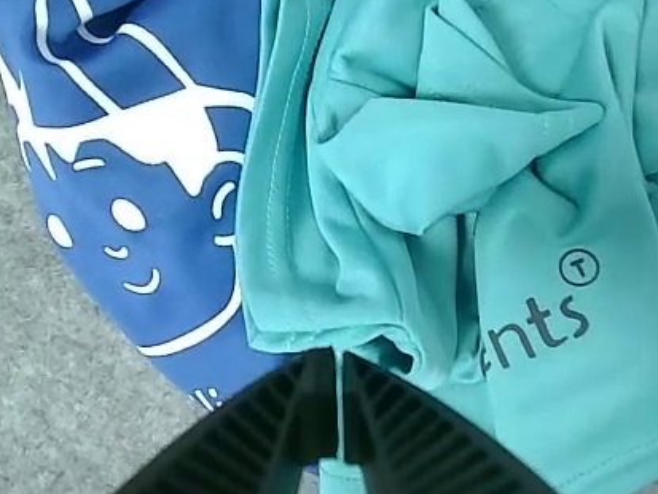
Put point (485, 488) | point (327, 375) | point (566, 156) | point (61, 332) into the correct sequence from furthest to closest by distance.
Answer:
point (61, 332), point (566, 156), point (327, 375), point (485, 488)

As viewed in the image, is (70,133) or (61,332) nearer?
(70,133)

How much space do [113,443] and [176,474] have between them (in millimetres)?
193

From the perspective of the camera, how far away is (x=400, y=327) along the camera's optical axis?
0.192 m

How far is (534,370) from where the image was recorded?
0.216 meters

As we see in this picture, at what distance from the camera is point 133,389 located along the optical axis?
0.273 meters

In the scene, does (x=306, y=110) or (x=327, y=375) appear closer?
(x=327, y=375)

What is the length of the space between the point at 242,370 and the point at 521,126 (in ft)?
0.395

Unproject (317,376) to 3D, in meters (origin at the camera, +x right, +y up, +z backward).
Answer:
(-0.002, -0.022, -0.124)

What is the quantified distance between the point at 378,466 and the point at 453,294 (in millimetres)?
125

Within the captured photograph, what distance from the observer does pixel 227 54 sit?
205 millimetres

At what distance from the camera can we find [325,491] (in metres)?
0.232

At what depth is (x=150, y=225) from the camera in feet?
0.708

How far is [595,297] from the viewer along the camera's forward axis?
207mm

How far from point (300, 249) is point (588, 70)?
9.8cm

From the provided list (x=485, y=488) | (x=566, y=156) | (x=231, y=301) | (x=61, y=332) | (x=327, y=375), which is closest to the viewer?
(x=485, y=488)

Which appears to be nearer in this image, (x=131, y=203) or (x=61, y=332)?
(x=131, y=203)

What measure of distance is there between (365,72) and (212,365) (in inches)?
4.37

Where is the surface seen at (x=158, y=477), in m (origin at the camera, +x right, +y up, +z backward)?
(-0.022, -0.030, -0.097)

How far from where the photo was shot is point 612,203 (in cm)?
19.4

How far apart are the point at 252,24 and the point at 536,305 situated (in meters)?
0.116

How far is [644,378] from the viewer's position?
0.685 ft

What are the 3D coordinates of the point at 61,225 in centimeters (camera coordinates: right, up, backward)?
(-8.6, 0.7, -23.9)
